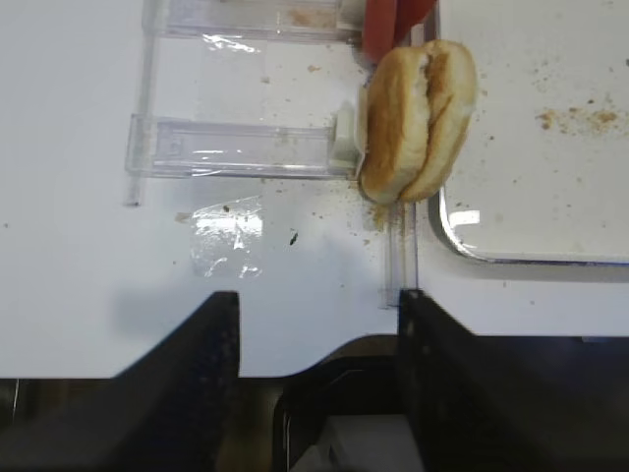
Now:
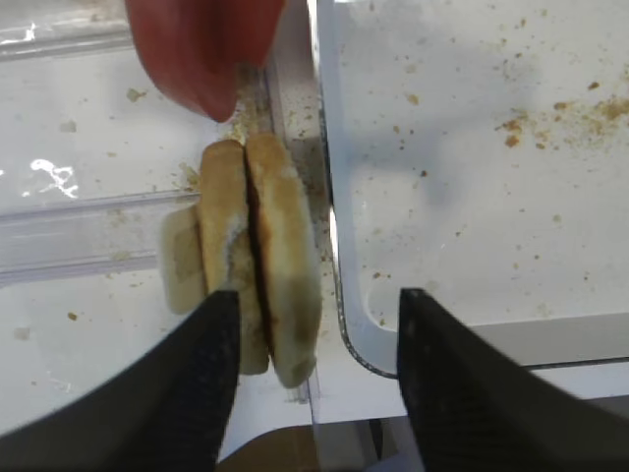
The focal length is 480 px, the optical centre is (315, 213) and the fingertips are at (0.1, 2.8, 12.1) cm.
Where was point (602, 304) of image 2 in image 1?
[619, 248]
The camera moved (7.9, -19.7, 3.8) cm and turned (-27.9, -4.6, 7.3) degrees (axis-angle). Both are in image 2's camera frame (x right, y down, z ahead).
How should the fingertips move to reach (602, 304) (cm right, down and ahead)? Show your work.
Same point in image 1: (619, 248)
Lens distortion: small
Corrected for the turn = (619, 248) rotated by (27.9, 4.6, -7.3) degrees = (702, -55)
Parallax in y = -55 - 304 = -359 px
Pixels from centre = -55 - 213 = -268 px
Depth = (focal length * move down - pixels from centre * move ahead) / parallax = (480 * (-19.7) - (-268) * 3.8) / (-359) = (-9456 - (-1018.4)) / (-359) = -8437.6 / (-359) = 23.5 cm
Right of the camera ≈ 13.9 cm
Down from the camera ≈ 4.4 cm
Offset = (right, down, depth) - fingertips = (13.9, 4.4, 23.5) - (0.1, 2.8, 12.1) = (13.8, 1.6, 11.4) cm
Would the fingertips close on that exact spot? no
